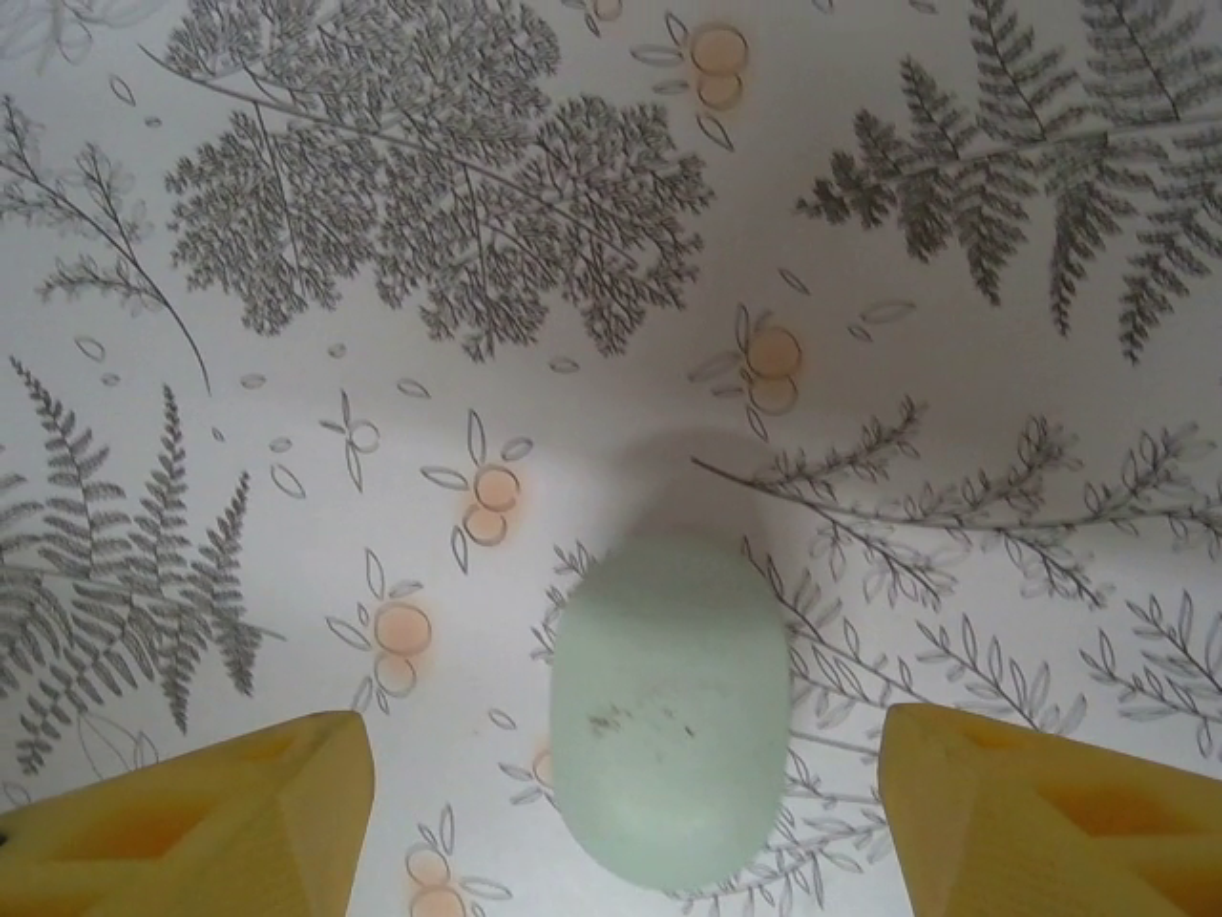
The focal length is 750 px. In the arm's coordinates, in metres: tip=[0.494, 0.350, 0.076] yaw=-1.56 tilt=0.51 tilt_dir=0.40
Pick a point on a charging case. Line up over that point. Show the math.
Charging case: pixel (669, 709)
Where the gripper would land: (660, 679)
Offset right in the picture ≈ 0.001 m
Offset up in the picture ≈ -0.004 m
Picture right, in the arm's axes = (cos(yaw), sin(yaw)) = (cos(-1.56), sin(-1.56)) = (0.011, -1.000)
Picture up, in the arm's axes = (-sin(yaw), cos(yaw)) = (1.000, 0.011)
Move = offset right × picture right + offset up × picture up = 0.001 × (0.011, -1.000) + (-0.004) × (1.000, 0.011) = (-0.004, -0.001) m
Goal = tip + move = (0.494, 0.350) + (-0.004, -0.001) = (0.490, 0.349) m
Distance to move = √((-0.004)² + (-0.001)²) = 0.004 m
Already lined up (within 0.02 m)? 0.004 < 0.02, so yes
